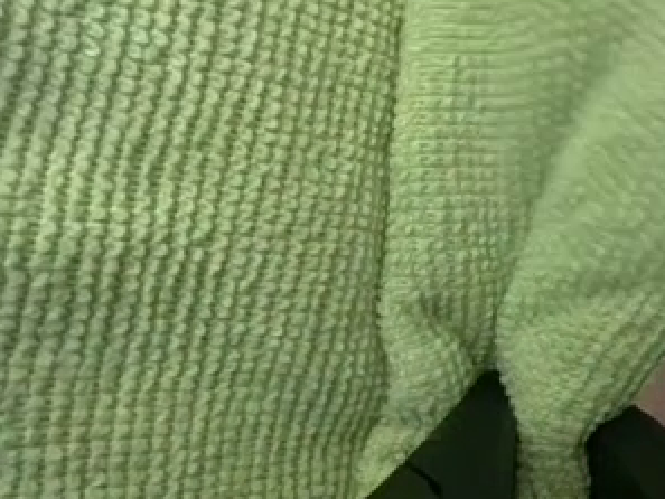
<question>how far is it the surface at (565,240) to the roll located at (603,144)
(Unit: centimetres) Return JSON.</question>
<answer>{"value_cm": 1.2}</answer>
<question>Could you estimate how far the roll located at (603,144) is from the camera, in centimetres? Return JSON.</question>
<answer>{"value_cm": 8.1}</answer>
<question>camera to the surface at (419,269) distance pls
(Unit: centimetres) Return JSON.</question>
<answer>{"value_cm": 8.6}</answer>
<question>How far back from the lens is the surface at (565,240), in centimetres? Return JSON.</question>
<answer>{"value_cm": 8.2}</answer>
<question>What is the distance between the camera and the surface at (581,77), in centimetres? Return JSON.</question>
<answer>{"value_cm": 8.1}</answer>
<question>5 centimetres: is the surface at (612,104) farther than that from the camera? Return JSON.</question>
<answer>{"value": true}</answer>
